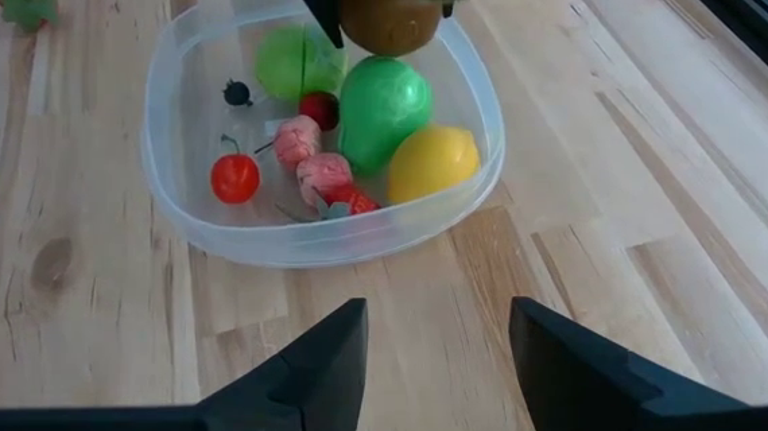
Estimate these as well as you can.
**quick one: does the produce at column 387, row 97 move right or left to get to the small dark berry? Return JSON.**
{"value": "left"}

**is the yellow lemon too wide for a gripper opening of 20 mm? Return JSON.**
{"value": true}

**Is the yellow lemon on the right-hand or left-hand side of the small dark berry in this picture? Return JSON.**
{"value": "right"}

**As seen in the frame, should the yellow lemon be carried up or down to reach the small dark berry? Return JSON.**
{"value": "up"}

